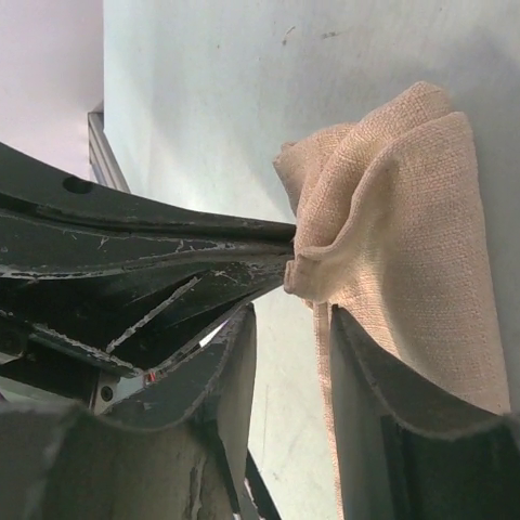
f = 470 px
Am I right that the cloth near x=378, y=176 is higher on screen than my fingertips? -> Yes.
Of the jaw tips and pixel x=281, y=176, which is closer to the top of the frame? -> Pixel x=281, y=176.
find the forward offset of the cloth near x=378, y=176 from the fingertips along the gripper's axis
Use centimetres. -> 1.7 centimetres.
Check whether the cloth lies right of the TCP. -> Yes.
